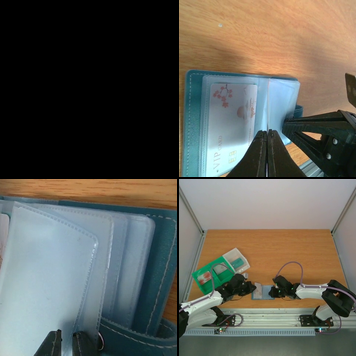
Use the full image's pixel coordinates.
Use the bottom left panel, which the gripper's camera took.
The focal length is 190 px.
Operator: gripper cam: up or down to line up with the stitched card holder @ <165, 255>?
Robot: Up.
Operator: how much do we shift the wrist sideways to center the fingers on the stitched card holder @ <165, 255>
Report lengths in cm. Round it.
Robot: Right 4 centimeters.
